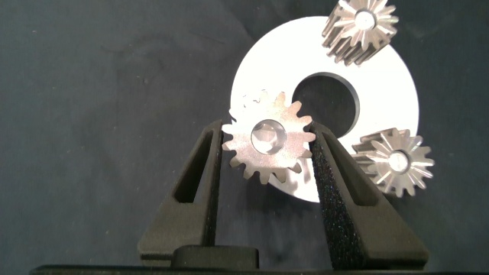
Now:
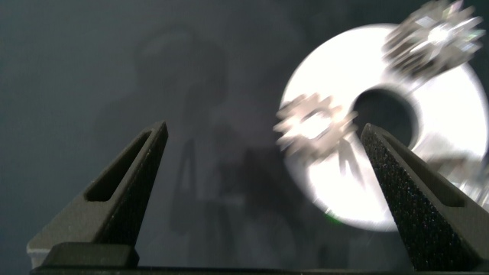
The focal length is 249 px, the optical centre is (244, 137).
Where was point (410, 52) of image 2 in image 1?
[339, 39]
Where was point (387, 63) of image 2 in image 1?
[325, 50]
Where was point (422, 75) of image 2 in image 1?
[354, 58]
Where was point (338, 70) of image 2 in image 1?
[280, 60]
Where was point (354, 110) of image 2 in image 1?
[298, 95]
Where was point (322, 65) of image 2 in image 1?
[265, 56]
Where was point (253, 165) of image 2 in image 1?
hidden
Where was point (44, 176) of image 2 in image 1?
out of view
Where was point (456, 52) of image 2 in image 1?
[374, 35]
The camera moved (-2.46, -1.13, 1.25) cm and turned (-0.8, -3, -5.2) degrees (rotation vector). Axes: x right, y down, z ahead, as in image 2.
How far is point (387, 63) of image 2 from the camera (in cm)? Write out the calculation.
In image 1: (325, 50)
Lens distortion: small
With the camera's turn undone = (325, 50) rotated by (0.8, 3, 5.2) degrees = (348, 53)
Shift in x = 348 - 387 = -39 px
Pixels from centre = 348 - 244 = 104 px
Depth = (focal length * move right - pixels from centre * move ahead) / shift = (249 * (-2.46) - 104 * 1.25) / (-39) = (-612.54 - 130) / (-39) = -742.54 / (-39) = 19.0 cm
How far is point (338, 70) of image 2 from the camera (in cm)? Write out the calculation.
In image 1: (280, 60)
Lens distortion: small
With the camera's turn undone = (280, 60) rotated by (0.8, 3, 5.2) degrees = (301, 60)
Shift in x = 301 - 338 = -37 px
Pixels from centre = 301 - 244 = 57 px
Depth = (focal length * move right - pixels from centre * move ahead) / shift = (249 * (-2.46) - 57 * 1.25) / (-37) = (-612.54 - 71.25) / (-37) = -683.79 / (-37) = 18.5 cm
